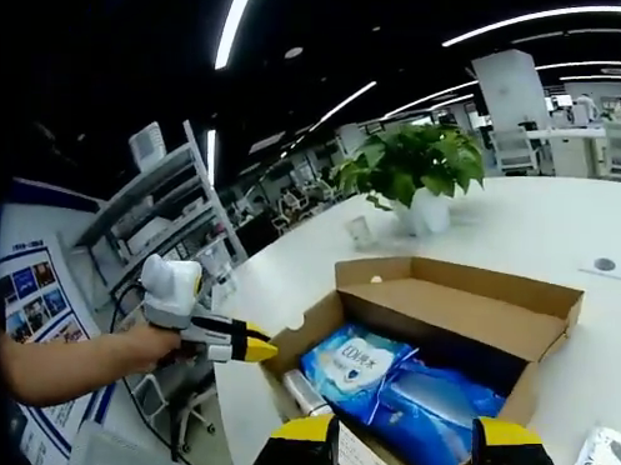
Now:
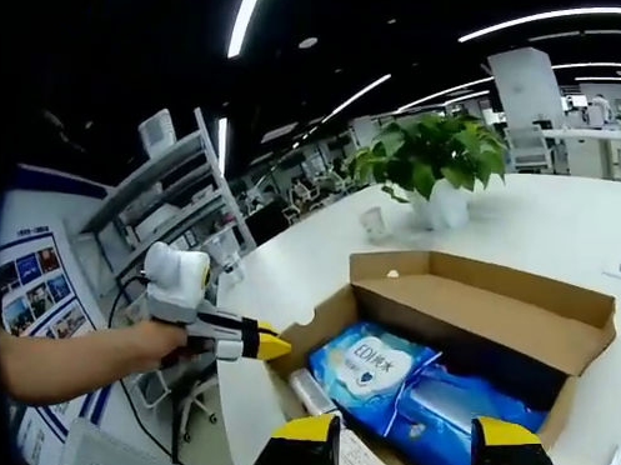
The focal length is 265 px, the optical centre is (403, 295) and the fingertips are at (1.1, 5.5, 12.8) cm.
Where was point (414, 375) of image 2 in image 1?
[394, 369]
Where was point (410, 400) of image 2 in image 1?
[390, 391]
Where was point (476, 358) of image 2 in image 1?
[449, 351]
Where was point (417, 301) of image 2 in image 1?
[398, 304]
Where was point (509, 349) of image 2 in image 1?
[475, 341]
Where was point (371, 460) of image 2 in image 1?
[357, 445]
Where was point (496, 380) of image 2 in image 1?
[467, 370]
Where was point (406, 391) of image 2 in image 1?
[387, 384]
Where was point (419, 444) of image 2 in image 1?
[397, 429]
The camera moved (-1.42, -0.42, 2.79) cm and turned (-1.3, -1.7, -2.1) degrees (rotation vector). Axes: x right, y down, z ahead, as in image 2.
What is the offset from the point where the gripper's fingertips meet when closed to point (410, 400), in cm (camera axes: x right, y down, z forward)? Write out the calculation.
Match in image 1: (390, 391)
Lens distortion: too large to triangulate
Depth ≈ 20.7 cm
Right of the camera ≈ 0.5 cm
Down from the camera ≈ 8.7 cm
From the fingertips = (right, down, depth) - fingertips = (0.5, 8.7, 20.7) - (1.1, 5.5, 12.8) = (-0.6, 3.2, 7.9) cm
If I closed now, would that point be between the fingertips? no
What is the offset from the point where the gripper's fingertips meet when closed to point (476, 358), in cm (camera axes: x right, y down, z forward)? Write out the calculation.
Match in image 1: (449, 351)
Lens distortion: too large to triangulate
Depth ≈ 21.4 cm
Right of the camera ≈ 6.2 cm
Down from the camera ≈ 5.3 cm
From the fingertips = (right, down, depth) - fingertips = (6.2, 5.3, 21.4) - (1.1, 5.5, 12.8) = (5.1, -0.2, 8.6) cm
If I closed now, would that point be between the fingertips? no
